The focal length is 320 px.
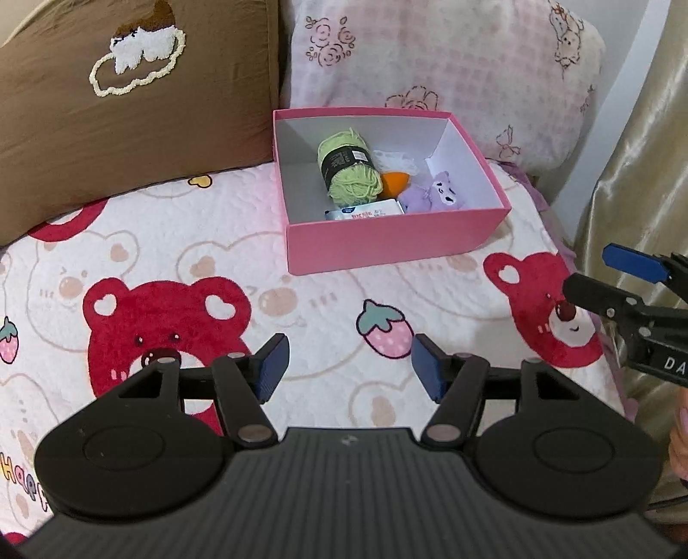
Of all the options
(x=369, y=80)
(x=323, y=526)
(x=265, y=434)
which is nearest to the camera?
(x=323, y=526)

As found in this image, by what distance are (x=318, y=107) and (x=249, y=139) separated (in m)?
0.102

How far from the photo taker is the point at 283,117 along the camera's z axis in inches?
14.51

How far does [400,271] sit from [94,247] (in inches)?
15.74

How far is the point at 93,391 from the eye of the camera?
0.240 meters

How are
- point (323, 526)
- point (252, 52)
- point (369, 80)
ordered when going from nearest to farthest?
point (323, 526) → point (252, 52) → point (369, 80)

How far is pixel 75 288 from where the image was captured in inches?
11.28

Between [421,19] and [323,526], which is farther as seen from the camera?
[421,19]

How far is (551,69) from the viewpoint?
14.64 inches

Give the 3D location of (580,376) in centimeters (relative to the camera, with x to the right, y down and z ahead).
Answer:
(31.8, 14.0, 35.3)

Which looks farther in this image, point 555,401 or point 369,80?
point 369,80

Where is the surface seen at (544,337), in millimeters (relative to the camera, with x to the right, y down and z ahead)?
(259, 84, 377)

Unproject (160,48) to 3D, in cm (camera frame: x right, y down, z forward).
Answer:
(-22.8, -26.9, 26.1)

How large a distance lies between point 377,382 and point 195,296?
0.715ft

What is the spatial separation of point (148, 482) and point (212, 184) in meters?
0.422

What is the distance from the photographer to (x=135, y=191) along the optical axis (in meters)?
0.371

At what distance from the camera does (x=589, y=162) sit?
688 mm

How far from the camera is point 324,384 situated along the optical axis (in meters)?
0.306

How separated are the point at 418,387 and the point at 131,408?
0.983 ft

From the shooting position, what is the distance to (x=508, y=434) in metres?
0.058

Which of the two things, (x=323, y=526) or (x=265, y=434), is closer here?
(x=323, y=526)

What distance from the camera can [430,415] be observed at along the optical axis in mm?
305

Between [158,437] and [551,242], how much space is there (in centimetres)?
55.2
